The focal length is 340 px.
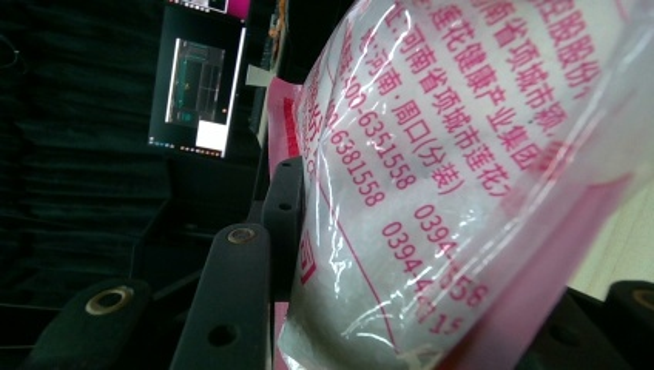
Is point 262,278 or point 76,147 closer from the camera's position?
point 262,278

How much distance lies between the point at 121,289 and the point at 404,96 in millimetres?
70

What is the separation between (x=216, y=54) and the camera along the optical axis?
161.4 cm

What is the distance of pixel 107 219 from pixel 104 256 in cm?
25.4

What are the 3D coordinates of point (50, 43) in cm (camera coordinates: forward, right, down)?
(189.6, -158.1, -80.9)

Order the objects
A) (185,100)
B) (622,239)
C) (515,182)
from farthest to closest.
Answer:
(185,100)
(622,239)
(515,182)

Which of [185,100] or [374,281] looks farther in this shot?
[185,100]

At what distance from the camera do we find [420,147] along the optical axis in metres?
0.073

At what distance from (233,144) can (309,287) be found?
174.0 cm

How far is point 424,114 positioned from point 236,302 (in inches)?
2.11

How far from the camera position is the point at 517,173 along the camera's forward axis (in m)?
0.064

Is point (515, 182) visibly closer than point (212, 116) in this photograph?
Yes

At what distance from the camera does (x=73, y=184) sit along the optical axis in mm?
2036

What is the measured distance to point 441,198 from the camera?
0.069m

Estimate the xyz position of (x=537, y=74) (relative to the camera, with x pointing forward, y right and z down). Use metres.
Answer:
(0.062, 0.040, -0.021)

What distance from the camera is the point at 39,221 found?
2.087m

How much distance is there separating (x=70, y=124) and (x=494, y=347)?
2.487 m

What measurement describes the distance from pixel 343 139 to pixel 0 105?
8.741 feet

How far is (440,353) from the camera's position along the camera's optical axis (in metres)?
0.067

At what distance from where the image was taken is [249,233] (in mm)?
82

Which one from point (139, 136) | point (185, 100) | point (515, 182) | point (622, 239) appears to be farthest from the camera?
point (139, 136)

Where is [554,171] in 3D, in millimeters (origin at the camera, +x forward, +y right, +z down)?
(61, 41, -2)

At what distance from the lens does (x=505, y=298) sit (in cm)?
6.2
